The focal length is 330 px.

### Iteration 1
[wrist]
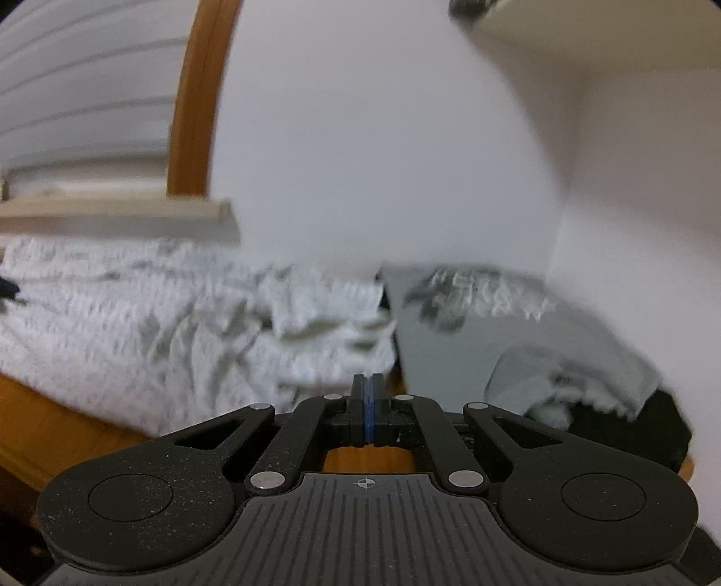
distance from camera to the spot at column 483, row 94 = 447 mm

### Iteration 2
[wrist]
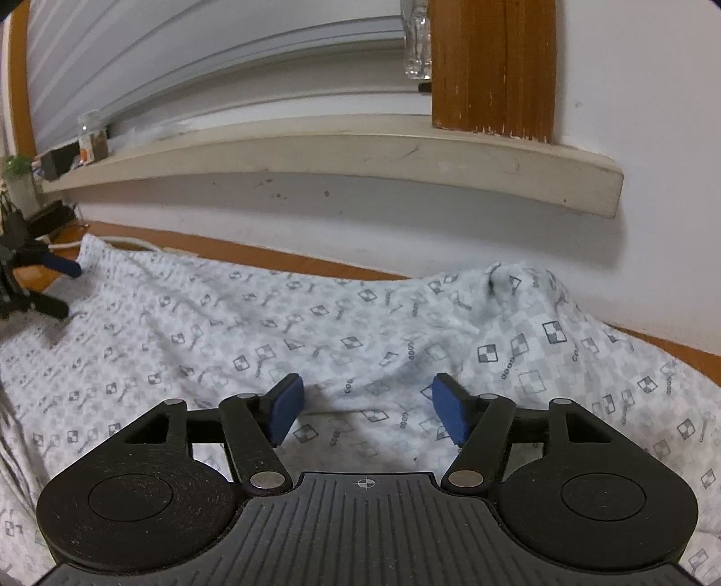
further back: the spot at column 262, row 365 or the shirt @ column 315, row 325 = the shirt @ column 315, row 325
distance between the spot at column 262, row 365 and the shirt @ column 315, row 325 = 42 mm
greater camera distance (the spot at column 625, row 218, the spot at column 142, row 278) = the spot at column 142, row 278
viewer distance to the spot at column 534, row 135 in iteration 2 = 166 mm
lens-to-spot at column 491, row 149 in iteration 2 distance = 162 mm
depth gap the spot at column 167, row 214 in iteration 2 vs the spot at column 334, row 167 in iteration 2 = 187 mm
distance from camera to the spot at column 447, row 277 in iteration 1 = 476 mm
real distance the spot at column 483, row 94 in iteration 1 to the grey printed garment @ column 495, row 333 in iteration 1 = 385 mm
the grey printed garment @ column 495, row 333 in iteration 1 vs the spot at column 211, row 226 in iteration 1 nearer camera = the grey printed garment @ column 495, row 333 in iteration 1
